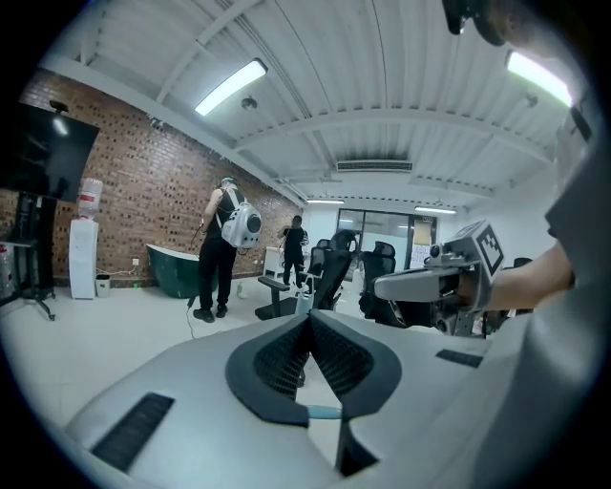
Work out how far the spot at pixel (x=431, y=156) is from the camera's viewpoint. Answer in meters. Roughly is fine. Tell me briefly.
It's 1.9 m away.
distance the spot at pixel (x=431, y=156) and the spot at pixel (x=221, y=210)
Answer in meters. Roughly is fine. Tell me briefly.
About 3.4 m, straight-line.
the depth at the spot at pixel (x=255, y=225)? Answer in meters. Roughly is fine. Tell me briefly.
It's 1.4 m away.
Out of the spot at pixel (x=388, y=199) and the spot at pixel (x=222, y=293), which one is the farther away? Tell me briefly.
The farther one is the spot at pixel (x=388, y=199).
Compute the norm of the vector from the spot at pixel (x=388, y=199) to the spot at pixel (x=229, y=193). Answer in meters. Roughly is fine. Tell me briefly.
Around 4.5 m.
The spot at pixel (x=221, y=210) — depth? Answer in meters. Roughly is fine. Tell me briefly.
1.3 m from the camera.
